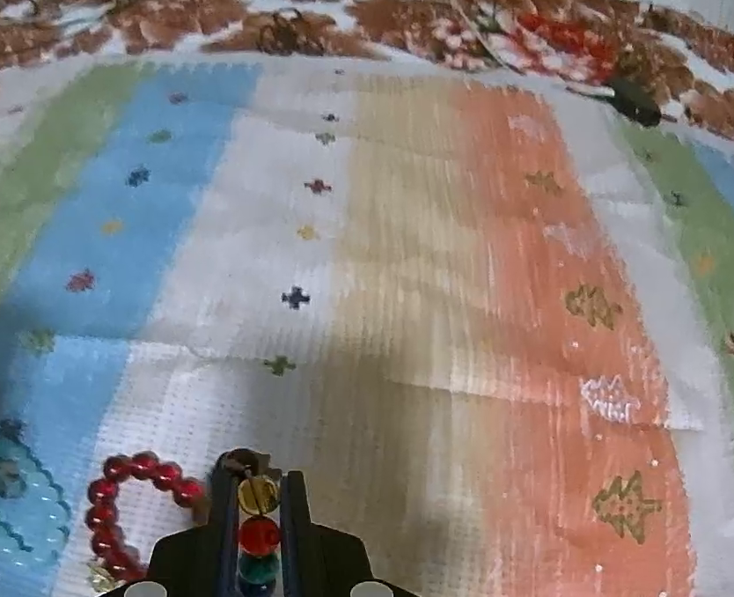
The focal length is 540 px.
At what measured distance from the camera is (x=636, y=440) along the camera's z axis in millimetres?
269

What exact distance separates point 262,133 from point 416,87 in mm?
181

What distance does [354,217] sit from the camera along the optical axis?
14.54 inches

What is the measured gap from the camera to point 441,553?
0.22 meters

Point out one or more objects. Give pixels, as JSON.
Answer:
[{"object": "multicoloured bead bracelet", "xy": [256, 536]}, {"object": "red bead bracelet", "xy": [97, 516]}]

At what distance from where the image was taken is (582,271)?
1.172 feet

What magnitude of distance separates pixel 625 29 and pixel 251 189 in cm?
62.9

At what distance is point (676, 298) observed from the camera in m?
0.36

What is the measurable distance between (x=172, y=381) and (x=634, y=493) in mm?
251

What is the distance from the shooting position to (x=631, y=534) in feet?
0.76

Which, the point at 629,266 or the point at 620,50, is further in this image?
the point at 620,50

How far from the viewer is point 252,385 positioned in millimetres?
267

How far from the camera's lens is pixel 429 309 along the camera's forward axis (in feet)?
1.03

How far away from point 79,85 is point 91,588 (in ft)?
1.71

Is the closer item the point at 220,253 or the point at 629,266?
the point at 220,253

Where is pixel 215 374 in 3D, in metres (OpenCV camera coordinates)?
(-0.078, 0.039, 0.269)

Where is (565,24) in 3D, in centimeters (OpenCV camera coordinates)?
(28.5, -37.7, 64.3)

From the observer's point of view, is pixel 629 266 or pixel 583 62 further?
pixel 583 62
